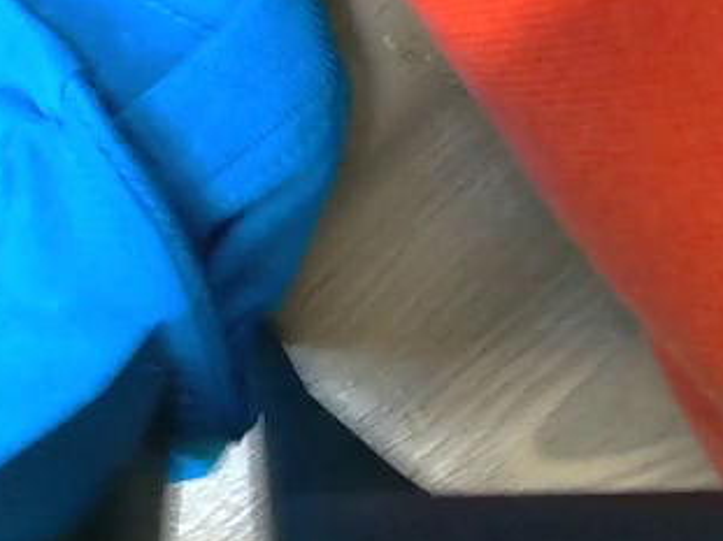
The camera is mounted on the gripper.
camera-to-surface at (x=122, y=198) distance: 13.5 cm
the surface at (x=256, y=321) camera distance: 14.5 cm
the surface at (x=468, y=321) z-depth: 15.1 cm
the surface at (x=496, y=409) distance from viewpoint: 15.6 cm
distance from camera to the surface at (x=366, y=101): 13.9 cm
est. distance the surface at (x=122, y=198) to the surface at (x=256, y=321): 2.9 cm
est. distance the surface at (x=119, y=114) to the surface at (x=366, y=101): 3.7 cm
